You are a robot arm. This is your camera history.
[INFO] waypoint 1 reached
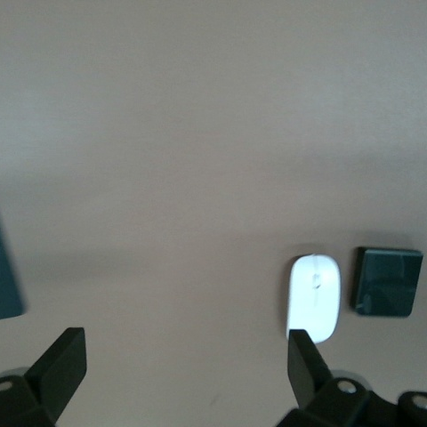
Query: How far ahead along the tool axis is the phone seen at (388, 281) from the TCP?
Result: Approximately 0.239 meters
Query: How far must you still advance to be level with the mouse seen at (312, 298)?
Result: Approximately 0.224 meters
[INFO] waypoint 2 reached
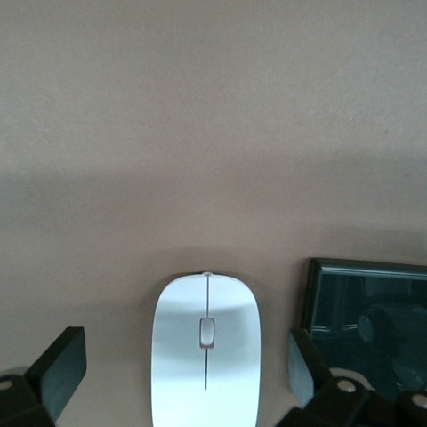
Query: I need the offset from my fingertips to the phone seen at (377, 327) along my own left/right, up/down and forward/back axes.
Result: 0.099 meters to the right, 0.003 meters up, 0.016 meters forward
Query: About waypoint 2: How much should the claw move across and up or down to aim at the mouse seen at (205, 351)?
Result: 0.009 meters to the right, 0.003 meters down
